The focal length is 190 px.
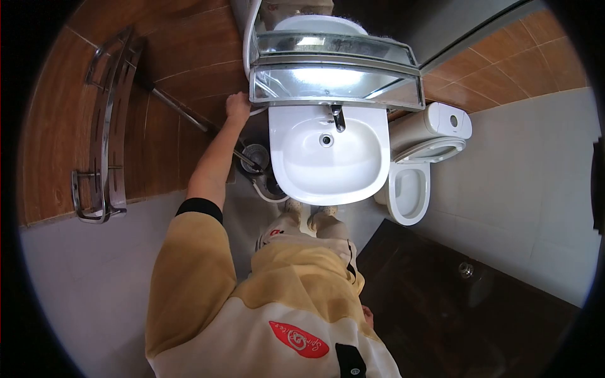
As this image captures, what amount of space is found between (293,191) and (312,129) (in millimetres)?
276

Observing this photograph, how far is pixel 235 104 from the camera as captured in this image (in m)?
0.476

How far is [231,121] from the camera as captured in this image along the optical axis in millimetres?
445

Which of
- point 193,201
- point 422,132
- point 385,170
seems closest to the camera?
point 193,201

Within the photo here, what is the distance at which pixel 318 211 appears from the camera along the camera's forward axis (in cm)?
147.7

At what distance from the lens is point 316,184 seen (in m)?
0.702

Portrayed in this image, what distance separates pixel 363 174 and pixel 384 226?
2.781 feet

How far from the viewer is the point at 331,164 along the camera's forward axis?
31.04 inches

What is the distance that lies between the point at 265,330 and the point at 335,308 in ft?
0.598

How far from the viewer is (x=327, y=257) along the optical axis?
1.694 feet

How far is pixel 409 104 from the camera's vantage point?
18.68 inches

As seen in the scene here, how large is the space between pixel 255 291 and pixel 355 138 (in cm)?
68.1

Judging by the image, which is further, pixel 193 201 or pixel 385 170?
pixel 385 170

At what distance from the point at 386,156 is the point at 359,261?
986mm

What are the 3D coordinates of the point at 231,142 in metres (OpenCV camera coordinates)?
(-0.184, -0.099, 0.411)

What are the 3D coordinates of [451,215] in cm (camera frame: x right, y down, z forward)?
(89.8, 19.5, 99.8)

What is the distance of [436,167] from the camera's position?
3.605 feet

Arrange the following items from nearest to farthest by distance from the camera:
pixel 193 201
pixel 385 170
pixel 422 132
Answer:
1. pixel 193 201
2. pixel 385 170
3. pixel 422 132

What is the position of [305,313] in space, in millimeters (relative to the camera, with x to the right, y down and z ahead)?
(-9, 183, 234)

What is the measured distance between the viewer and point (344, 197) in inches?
27.56

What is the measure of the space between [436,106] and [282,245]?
2.746 ft

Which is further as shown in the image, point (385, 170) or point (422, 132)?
point (422, 132)
